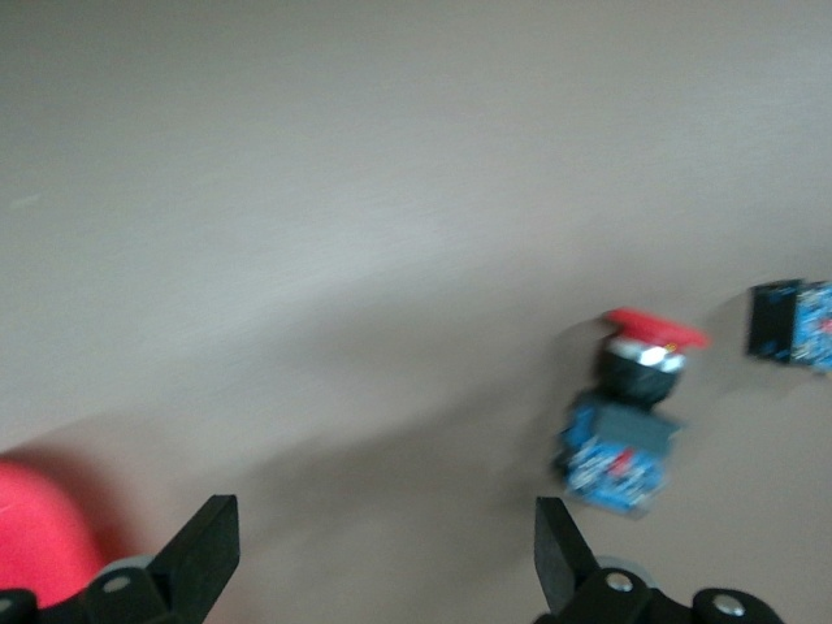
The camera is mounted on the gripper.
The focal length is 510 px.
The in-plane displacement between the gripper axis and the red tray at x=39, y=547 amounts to 0.130 meters left and 0.024 meters down.
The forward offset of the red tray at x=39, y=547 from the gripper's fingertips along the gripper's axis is 0.018 meters.
